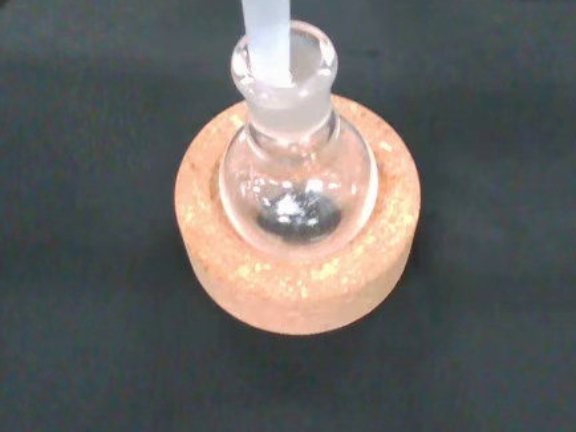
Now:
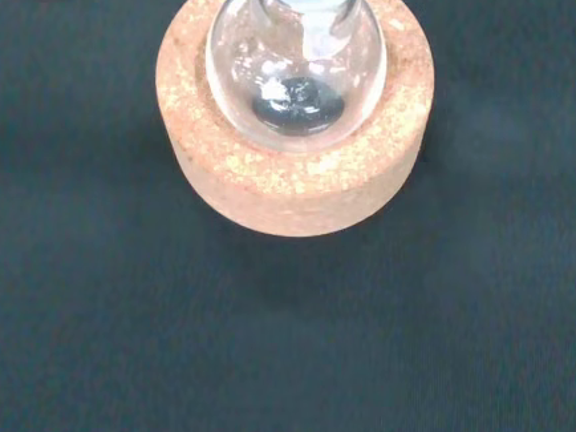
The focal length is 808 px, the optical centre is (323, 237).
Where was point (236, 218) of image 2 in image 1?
[247, 320]
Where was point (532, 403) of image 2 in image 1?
out of view
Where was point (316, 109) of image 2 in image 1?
[316, 221]
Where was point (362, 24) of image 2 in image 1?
[353, 147]
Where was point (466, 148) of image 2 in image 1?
[452, 250]
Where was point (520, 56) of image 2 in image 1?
[497, 168]
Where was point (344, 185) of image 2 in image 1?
[344, 289]
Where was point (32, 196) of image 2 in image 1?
[61, 304]
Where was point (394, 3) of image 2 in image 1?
[383, 127]
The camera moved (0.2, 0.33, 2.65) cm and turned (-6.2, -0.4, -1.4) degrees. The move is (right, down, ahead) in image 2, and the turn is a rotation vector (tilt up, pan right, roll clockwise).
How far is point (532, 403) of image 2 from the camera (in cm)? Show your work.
Match in image 1: out of view, so can't triangulate
Depth ~ 22.4 cm
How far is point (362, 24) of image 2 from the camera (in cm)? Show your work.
Match in image 1: (353, 147)
Lens distortion: small
Corrected for the turn = (353, 147) rotated by (6.2, 0.4, 1.4) degrees = (363, 58)
Shift in y = 58 - 24 = 34 px
Pixels from centre = 58 - 237 = -179 px
Depth = (focal length * move down - pixels from centre * move ahead) / shift = (808 * 0.33 - (-179) * 2.65) / 34 = (266.64 - (-474.35)) / 34 = 740.99 / 34 = 21.8 cm
